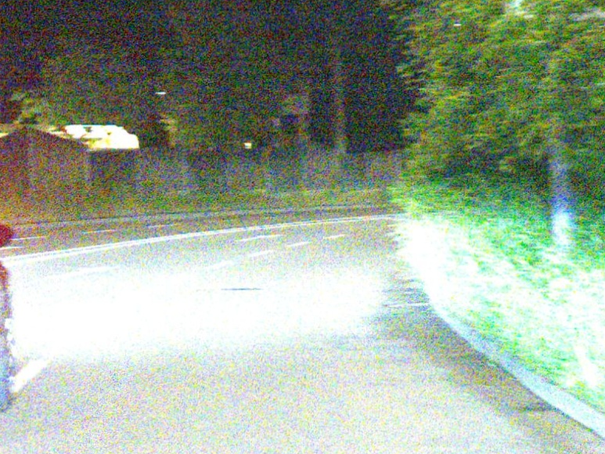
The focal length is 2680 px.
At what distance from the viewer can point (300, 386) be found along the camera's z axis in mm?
18581

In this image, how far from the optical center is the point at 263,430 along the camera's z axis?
15532 mm

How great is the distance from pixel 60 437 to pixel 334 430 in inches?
61.7

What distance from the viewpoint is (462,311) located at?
27.2 meters

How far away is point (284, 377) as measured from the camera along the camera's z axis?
63.8ft

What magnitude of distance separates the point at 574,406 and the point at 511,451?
2.20 metres

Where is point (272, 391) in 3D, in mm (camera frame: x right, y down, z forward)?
(-203, 1110, 18257)

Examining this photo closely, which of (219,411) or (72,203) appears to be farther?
(72,203)

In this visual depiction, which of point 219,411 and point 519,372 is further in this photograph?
point 519,372

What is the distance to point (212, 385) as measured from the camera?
18832 millimetres

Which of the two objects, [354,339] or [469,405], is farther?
[354,339]

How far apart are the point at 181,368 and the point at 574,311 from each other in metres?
3.64

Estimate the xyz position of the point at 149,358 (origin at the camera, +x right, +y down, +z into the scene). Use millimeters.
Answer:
(-1225, 1042, 21426)

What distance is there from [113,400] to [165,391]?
73cm

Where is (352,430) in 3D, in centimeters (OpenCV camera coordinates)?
(29, 116, 1543)

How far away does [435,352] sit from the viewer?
21.9 meters

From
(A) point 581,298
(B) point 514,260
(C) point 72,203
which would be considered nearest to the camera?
(A) point 581,298

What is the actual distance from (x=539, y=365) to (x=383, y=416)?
112 inches

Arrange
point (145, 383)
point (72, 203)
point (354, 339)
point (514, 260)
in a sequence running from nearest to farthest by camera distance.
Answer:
1. point (145, 383)
2. point (514, 260)
3. point (354, 339)
4. point (72, 203)

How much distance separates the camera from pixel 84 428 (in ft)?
51.7

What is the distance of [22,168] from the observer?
78.5 metres

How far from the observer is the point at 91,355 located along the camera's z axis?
21.6m

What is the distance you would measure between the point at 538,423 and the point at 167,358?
260 inches
